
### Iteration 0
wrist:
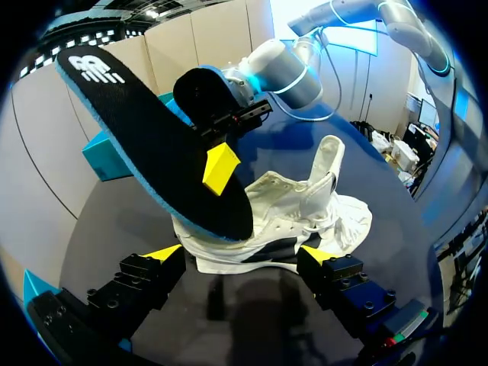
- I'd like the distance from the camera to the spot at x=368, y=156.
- 36.2 centimeters.
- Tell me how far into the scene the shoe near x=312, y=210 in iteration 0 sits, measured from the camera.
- The camera is 13.3 centimeters from the shoe near x=312, y=210 in iteration 0.

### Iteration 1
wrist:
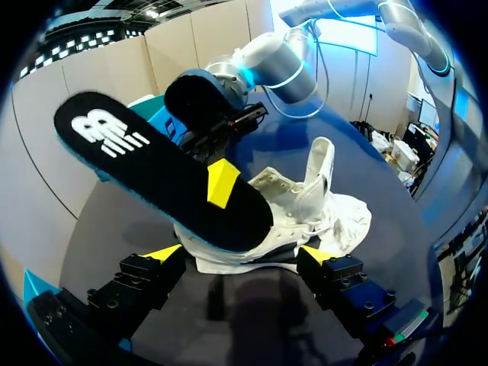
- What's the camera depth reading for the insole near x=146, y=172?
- That's 9.0 centimeters.
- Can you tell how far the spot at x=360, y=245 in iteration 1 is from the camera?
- 20.8 centimeters, roughly.

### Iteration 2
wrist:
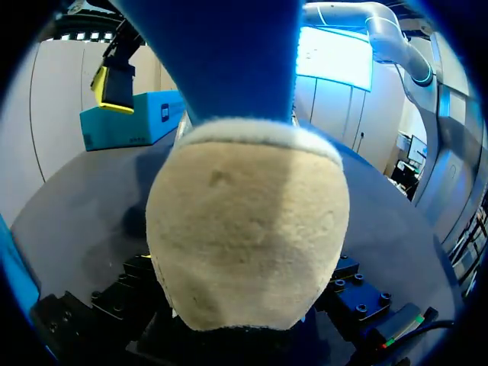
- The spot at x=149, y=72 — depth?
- It's roughly 180.5 centimeters from the lens.
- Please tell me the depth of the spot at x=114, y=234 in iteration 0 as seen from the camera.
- Estimated at 26.7 centimeters.
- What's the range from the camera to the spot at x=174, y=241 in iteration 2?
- About 4.3 centimeters.
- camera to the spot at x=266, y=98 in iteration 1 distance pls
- Its depth is about 72.6 centimeters.
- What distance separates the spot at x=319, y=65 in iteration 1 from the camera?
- It's about 142.3 centimeters away.
